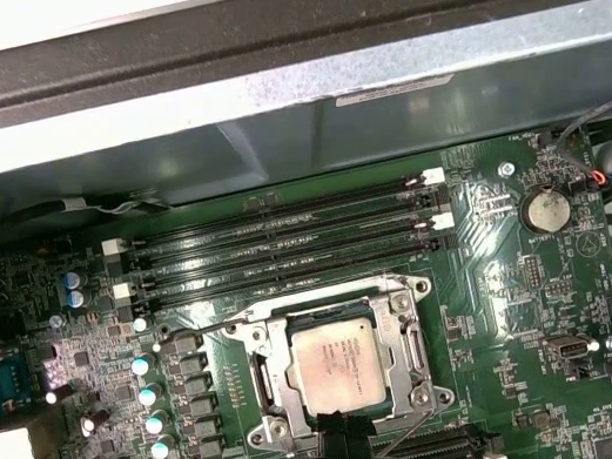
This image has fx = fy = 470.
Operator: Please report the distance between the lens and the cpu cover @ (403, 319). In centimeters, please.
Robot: 21.9 cm
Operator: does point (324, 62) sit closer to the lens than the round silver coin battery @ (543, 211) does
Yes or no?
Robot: yes
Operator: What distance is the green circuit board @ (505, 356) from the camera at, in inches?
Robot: 8.7 in
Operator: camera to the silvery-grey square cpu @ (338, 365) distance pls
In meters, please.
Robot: 0.214 m
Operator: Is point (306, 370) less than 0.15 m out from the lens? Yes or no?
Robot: no
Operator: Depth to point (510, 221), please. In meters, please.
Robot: 0.223 m
